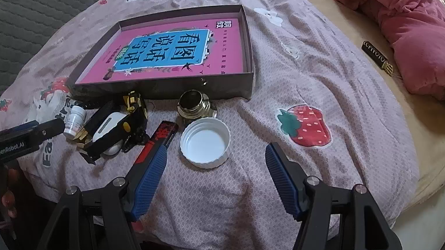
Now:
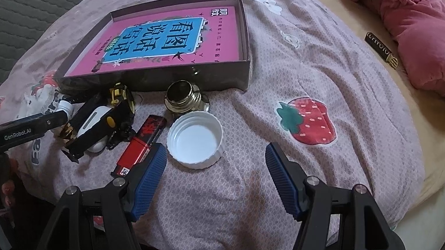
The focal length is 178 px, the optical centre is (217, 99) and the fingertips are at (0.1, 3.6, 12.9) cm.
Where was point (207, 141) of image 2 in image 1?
[216, 144]
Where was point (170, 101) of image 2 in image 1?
[182, 108]
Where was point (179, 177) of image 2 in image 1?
[191, 175]
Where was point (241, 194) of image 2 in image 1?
[246, 189]
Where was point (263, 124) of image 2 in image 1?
[265, 129]
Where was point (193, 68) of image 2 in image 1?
[202, 79]
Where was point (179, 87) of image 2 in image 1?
[190, 96]
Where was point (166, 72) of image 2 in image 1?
[176, 81]
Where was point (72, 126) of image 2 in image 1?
[87, 131]
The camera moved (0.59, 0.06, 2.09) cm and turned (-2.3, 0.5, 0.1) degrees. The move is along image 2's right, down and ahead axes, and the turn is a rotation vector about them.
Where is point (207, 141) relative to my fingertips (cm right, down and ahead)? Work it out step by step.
Same point in image 1: (216, 144)
Lens distortion: small
Corrected for the turn = (216, 144) rotated by (2.3, -0.5, -0.1) degrees = (215, 136)
Parallax in x = 215 - 207 = 8 px, too small to triangulate
Estimated depth: about 15.3 cm
Right of the camera = (x - centre x) * depth / focal length = (207 - 217) * 15.3 / 178 = -0.9 cm
Down from the camera = (y - centre y) * depth / focal length = (141 - 99) * 15.3 / 178 = 3.6 cm
From the fingertips = (right, down, depth) - fingertips = (-0.9, 3.6, 15.3) - (0.1, 3.6, 12.9) = (-1.0, 0.0, 2.4) cm
Is that point where the fingertips would close? no
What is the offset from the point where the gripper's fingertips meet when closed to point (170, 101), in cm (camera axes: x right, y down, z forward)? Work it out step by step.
Same point in image 1: (182, 108)
Lens distortion: too large to triangulate
Estimated depth: about 15.9 cm
Right of the camera = (x - centre x) * depth / focal length = (170 - 217) * 15.9 / 178 = -4.2 cm
Down from the camera = (y - centre y) * depth / focal length = (101 - 99) * 15.9 / 178 = 0.2 cm
From the fingertips = (right, down, depth) - fingertips = (-4.2, 0.2, 15.9) - (0.1, 3.6, 12.9) = (-4.3, -3.4, 3.0) cm
Is that point where the fingertips would close? no
